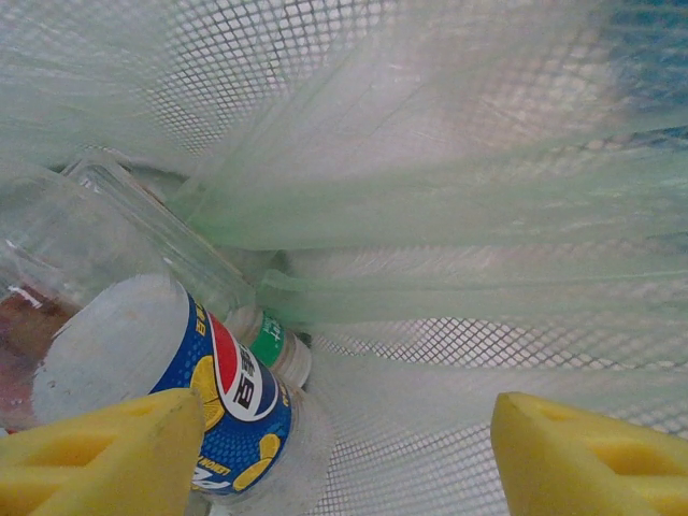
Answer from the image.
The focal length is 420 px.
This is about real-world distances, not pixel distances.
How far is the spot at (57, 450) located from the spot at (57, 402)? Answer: 2.5 in.
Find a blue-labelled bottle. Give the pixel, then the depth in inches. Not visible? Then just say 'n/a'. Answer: (220, 393), 5.8 in
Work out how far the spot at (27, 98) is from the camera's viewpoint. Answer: 8.5 in.
